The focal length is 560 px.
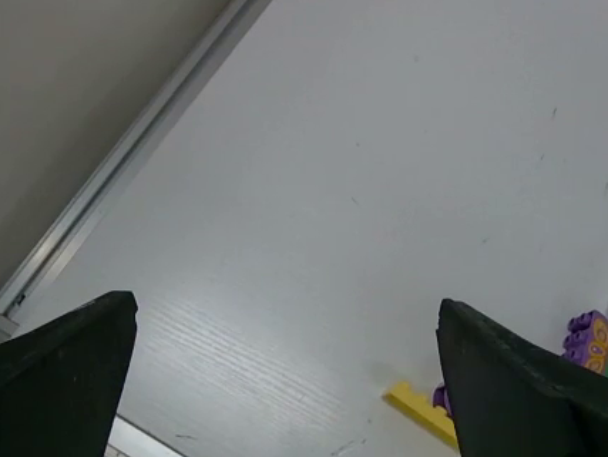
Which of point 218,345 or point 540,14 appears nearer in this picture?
point 218,345

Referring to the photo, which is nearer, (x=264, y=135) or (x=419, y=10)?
(x=264, y=135)

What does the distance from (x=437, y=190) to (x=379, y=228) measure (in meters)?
0.066

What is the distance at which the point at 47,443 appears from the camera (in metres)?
0.100

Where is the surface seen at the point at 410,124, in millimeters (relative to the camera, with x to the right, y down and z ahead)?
(99, -96, 521)

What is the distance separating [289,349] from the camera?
1.430 ft

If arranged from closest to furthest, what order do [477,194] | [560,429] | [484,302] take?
[560,429], [484,302], [477,194]

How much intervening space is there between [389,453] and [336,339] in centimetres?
9.3

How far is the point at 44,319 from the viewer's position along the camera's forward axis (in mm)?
434

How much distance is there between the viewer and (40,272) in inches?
17.90

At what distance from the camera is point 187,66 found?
1.795ft

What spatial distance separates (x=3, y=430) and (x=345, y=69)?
1.632 feet

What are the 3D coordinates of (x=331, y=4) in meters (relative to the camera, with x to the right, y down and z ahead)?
(0.027, -0.225, 0.569)

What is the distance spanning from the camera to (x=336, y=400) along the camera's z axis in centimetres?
42.3

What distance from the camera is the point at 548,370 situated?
0.303ft

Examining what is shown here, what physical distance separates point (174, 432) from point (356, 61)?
0.370 meters

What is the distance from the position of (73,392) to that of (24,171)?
379 mm

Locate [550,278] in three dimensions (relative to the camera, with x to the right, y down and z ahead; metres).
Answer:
(0.209, 0.042, 0.471)

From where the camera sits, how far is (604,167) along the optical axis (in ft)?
1.695

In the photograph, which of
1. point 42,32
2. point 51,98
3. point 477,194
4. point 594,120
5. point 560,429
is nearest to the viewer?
point 560,429

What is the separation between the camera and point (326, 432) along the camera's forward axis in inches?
16.30

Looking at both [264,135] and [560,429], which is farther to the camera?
[264,135]

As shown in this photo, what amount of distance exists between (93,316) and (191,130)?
0.399 m
